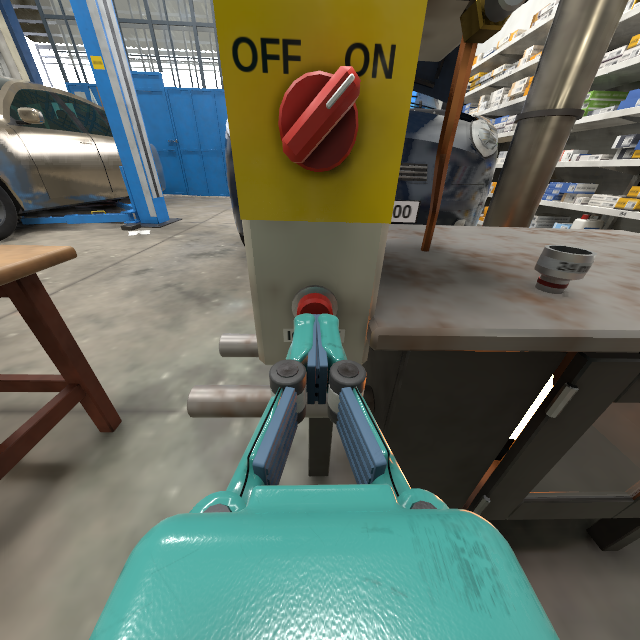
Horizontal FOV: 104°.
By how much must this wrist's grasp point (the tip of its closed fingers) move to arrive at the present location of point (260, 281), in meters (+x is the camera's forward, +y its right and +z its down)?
(0.029, -0.037, -0.039)

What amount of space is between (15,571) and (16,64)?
838.6 cm

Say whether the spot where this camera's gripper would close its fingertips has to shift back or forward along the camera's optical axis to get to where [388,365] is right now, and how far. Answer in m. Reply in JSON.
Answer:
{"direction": "forward", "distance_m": 0.145}

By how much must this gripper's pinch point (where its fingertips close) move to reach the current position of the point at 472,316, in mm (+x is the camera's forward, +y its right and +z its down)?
(54, 118, -16)

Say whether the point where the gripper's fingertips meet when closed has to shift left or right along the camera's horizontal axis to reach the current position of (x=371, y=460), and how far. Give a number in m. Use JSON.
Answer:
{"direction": "right", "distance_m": 0.017}

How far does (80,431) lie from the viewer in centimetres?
69.4

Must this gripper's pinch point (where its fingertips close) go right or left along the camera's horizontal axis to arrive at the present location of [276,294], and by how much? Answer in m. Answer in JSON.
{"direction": "left", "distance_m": 0.028}

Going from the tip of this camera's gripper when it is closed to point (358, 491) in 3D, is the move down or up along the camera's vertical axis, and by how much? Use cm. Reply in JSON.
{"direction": "down", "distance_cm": 2.4}

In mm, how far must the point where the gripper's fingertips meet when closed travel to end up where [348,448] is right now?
56

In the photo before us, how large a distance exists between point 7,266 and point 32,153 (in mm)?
3546

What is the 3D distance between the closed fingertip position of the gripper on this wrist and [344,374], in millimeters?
41

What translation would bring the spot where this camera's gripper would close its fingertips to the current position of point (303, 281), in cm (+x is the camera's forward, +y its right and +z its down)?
(3.0, -0.9, -3.9)

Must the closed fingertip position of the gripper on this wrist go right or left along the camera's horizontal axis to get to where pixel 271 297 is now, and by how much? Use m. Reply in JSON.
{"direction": "left", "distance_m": 0.031}

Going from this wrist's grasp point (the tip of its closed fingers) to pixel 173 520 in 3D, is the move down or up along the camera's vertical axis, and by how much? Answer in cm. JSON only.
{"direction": "down", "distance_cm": 2.4}

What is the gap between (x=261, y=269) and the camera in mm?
161

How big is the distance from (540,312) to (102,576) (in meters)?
0.780

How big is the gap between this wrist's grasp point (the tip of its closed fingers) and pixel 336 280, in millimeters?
52

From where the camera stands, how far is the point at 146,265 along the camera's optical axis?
185.1 cm

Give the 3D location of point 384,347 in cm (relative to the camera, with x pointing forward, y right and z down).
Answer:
(17.7, 4.6, 1.9)

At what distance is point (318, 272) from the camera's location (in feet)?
0.534
